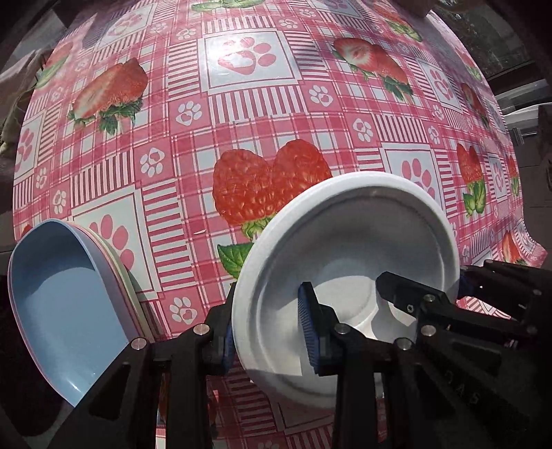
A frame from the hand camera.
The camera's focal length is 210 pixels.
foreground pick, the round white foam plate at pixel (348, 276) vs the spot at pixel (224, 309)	spot at pixel (224, 309)
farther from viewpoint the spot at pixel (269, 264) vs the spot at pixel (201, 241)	spot at pixel (201, 241)
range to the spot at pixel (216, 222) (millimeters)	148
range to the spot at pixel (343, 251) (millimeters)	140
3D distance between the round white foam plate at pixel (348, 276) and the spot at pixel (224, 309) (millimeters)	92
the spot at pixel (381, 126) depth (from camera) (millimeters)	168
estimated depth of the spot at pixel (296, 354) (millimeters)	122
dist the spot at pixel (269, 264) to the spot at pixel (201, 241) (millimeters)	69
